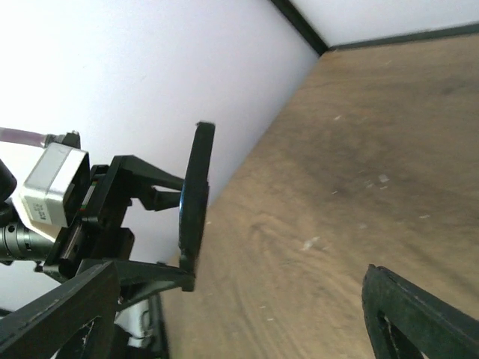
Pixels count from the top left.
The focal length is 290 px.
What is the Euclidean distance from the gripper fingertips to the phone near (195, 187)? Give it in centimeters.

About 9.1 cm straight-line.

